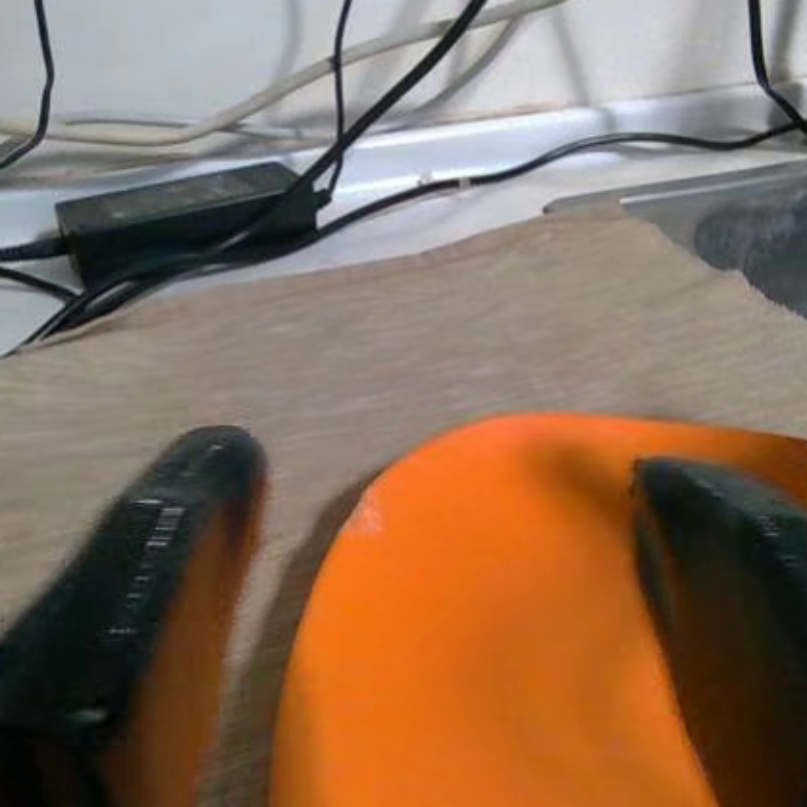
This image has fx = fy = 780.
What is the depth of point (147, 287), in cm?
39.2
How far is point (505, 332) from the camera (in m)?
0.35
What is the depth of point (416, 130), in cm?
51.3
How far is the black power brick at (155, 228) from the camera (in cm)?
42.2
